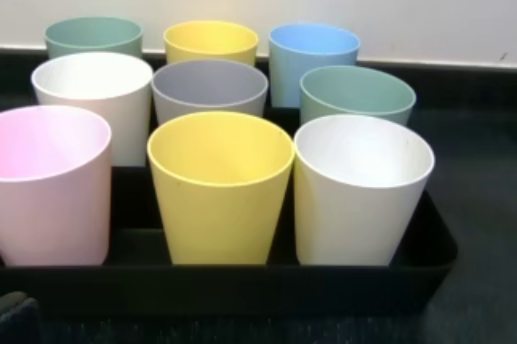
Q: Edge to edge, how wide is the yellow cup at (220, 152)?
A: 6.2 cm
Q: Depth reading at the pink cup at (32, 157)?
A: 28.0 cm
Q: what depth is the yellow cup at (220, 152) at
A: 29.4 cm
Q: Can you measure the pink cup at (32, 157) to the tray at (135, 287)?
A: 9.1 cm
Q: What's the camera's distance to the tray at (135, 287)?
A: 26.3 cm
